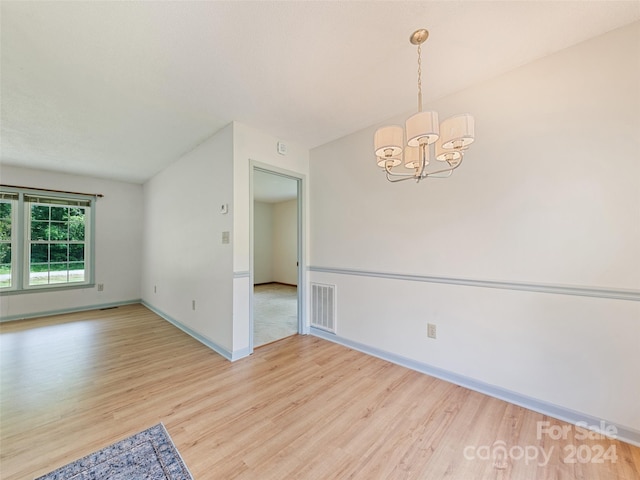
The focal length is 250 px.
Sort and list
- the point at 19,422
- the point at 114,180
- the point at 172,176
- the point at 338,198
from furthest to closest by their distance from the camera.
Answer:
the point at 114,180
the point at 172,176
the point at 338,198
the point at 19,422

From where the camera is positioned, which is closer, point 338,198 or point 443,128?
point 443,128

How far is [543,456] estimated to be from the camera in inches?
56.6

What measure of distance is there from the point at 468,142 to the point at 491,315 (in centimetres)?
142

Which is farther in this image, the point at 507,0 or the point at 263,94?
the point at 263,94

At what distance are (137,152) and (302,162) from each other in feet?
7.76

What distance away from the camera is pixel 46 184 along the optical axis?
14.1 feet

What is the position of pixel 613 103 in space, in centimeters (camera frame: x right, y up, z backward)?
(187, 87, -157)

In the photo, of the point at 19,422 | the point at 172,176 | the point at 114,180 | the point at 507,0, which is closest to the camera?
the point at 507,0

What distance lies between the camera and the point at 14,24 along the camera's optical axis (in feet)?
4.77

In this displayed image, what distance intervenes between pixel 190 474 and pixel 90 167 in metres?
4.90

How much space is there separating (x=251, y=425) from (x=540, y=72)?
128 inches

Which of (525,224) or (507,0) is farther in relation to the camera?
(525,224)

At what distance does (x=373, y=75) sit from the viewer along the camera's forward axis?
6.38 ft

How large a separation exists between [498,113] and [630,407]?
214cm

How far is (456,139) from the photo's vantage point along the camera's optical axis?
4.49 feet

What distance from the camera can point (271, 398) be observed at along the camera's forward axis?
1971 mm

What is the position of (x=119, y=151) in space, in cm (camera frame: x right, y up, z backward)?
(-281, 124, -346)

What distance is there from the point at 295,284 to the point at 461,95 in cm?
607

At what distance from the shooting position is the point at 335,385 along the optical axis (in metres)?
2.16

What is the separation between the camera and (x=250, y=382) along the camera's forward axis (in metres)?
2.20

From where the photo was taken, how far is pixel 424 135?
1310 mm

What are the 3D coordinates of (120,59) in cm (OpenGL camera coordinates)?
(-141, 128, -175)
